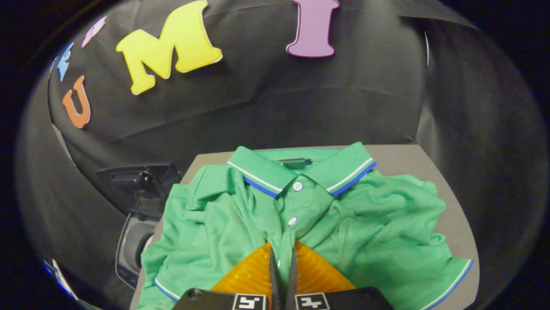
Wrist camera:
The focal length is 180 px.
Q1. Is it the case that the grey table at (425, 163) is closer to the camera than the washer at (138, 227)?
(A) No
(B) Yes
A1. B

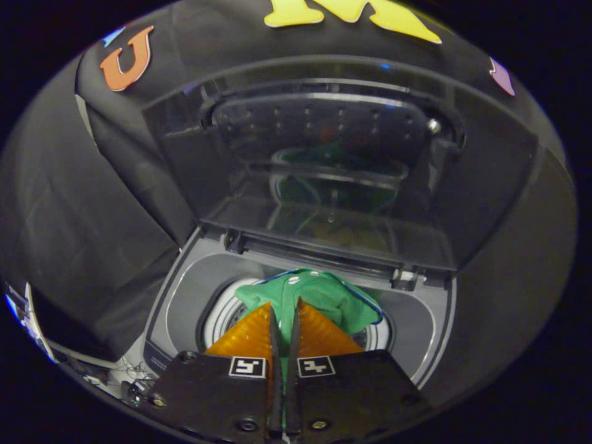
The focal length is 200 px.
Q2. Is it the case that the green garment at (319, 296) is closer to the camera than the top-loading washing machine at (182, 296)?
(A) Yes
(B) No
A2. A

